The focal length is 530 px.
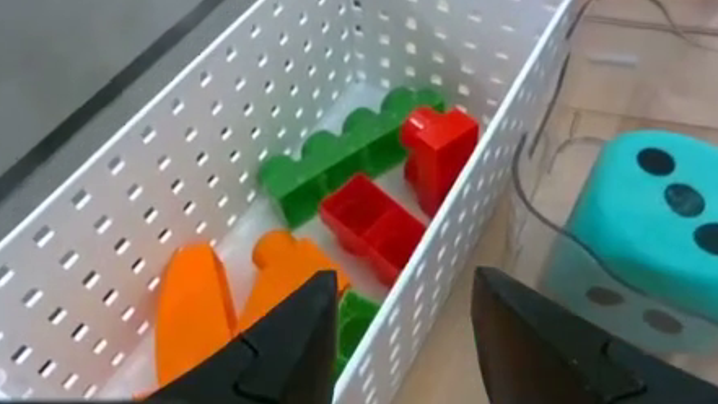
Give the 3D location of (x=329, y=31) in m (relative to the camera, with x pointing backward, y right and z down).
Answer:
(-0.338, -0.019, -0.109)

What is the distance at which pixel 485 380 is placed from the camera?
0.10 metres

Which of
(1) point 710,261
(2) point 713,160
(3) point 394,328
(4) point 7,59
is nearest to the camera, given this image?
(3) point 394,328

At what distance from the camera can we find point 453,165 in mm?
293

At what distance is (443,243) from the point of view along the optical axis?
8.48 inches

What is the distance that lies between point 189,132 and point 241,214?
0.270 feet

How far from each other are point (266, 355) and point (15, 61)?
210.2cm

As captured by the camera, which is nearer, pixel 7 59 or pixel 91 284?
pixel 91 284

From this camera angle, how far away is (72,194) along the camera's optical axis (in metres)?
0.21

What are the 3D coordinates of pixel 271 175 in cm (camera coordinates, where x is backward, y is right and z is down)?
(-31.9, -5.3, -1.6)

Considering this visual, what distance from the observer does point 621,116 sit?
0.37m

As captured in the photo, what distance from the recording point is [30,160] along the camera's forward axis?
1.52 meters

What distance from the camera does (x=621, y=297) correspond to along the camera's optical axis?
24.2 centimetres

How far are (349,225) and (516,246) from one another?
4.13 inches

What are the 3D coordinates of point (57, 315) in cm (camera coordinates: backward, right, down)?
(-23.4, -13.4, 5.0)

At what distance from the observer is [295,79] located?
0.33 meters

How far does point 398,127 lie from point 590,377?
0.898 ft

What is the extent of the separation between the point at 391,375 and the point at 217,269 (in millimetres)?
110

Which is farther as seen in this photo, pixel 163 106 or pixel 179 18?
pixel 179 18

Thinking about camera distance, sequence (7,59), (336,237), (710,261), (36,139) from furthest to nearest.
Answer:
(7,59) → (36,139) → (336,237) → (710,261)

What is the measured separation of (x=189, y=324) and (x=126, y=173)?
82mm

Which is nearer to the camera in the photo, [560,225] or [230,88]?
[230,88]

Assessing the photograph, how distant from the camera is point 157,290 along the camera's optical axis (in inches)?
11.33
